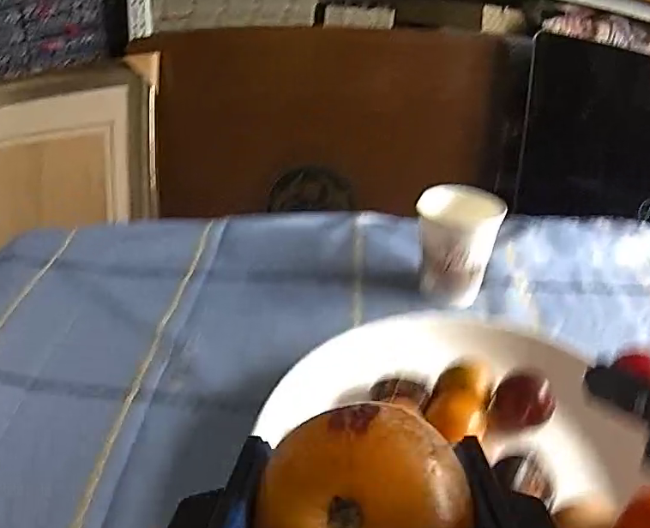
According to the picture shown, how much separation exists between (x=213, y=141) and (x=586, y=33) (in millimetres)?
959

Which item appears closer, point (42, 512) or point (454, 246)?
point (42, 512)

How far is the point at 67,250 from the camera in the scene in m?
0.52

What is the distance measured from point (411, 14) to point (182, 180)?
2.285 ft

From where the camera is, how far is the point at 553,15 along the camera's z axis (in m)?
1.16

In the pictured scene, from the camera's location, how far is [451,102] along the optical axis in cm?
118.9

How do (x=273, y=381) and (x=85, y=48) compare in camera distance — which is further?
(x=85, y=48)

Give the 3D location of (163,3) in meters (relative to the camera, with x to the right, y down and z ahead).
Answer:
(-0.396, -0.640, 1.132)

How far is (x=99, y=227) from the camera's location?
56.3cm

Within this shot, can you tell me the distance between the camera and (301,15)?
3.806ft

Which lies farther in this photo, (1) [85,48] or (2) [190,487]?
(1) [85,48]

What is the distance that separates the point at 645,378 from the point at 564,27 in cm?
127.1

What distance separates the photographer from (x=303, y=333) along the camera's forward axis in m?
0.41

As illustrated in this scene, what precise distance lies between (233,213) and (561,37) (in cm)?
88.3

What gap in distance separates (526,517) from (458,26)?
129.9 cm

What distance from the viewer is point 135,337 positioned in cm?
40.5

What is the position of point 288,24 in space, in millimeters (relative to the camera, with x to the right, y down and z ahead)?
(-92, -572, 1165)

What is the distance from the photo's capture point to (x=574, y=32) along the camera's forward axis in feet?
3.69

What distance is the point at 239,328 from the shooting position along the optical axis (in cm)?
41.7

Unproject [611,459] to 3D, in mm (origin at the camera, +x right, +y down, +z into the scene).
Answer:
(184, 122, 286)

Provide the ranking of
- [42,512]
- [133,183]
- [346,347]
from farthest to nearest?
[133,183], [346,347], [42,512]

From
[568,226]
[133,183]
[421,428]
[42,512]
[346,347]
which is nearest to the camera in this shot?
[421,428]

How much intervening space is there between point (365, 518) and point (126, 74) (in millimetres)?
1241
